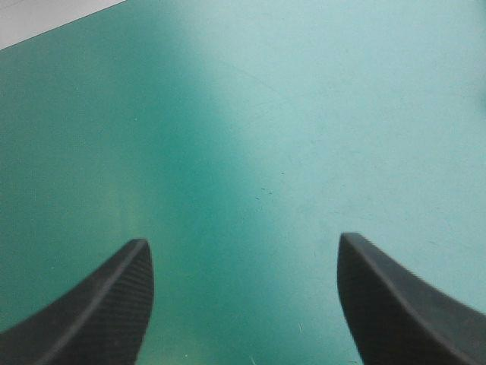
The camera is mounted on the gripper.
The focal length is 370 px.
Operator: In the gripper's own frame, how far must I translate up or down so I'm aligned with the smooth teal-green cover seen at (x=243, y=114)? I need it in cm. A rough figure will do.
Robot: Down by 4 cm.
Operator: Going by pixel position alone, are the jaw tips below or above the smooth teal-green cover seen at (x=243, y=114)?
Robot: Below.
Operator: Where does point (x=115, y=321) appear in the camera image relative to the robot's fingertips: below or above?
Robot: Below.
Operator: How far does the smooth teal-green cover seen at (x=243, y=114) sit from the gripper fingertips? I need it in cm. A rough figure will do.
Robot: 38 cm.
